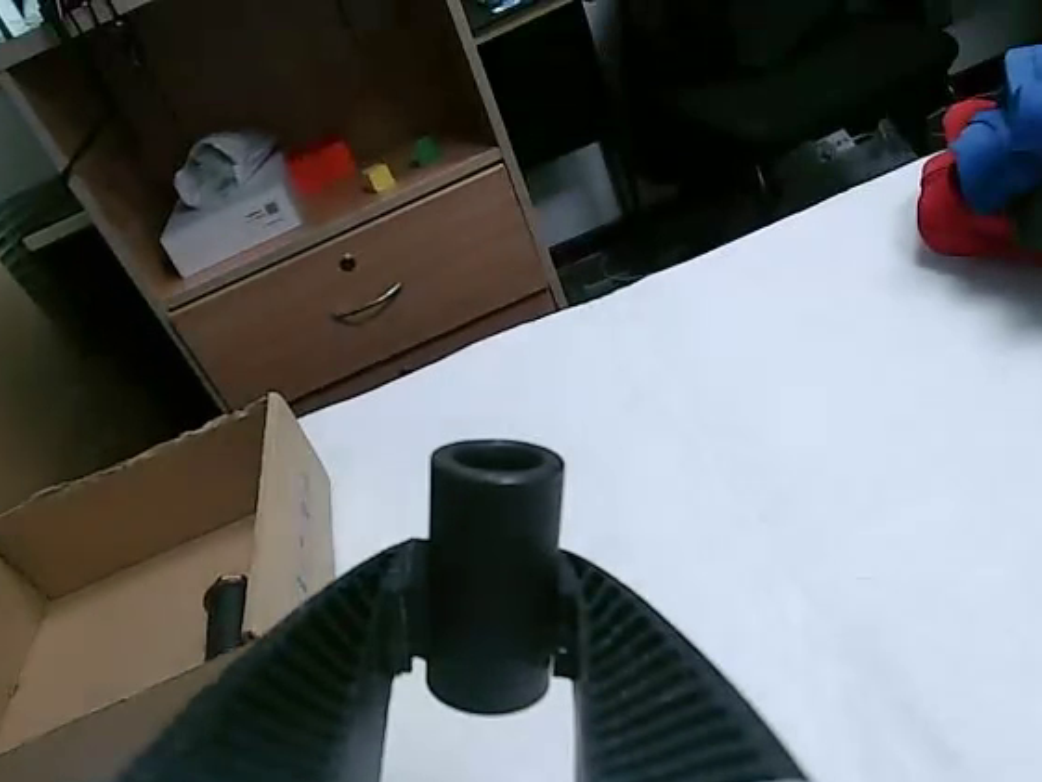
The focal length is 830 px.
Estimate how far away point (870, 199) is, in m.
0.43
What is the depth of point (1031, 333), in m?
0.31
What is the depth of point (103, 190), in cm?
114.8
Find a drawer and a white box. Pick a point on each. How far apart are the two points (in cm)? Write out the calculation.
Drawer: at (446, 270), depth ≈ 117.6 cm
White box: at (231, 208), depth ≈ 116.2 cm
Difference across the image ≈ 30.7 cm
Depth difference = 117.6 - 116.2 = 1.4 cm
Straight-line distance = √(difference across the image² + depth difference²) = √(30.7² + 1.4²) = 30.7 cm
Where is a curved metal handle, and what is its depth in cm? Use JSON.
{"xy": [366, 309], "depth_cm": 118.5}
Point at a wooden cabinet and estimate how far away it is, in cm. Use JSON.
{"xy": [483, 84], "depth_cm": 107.1}
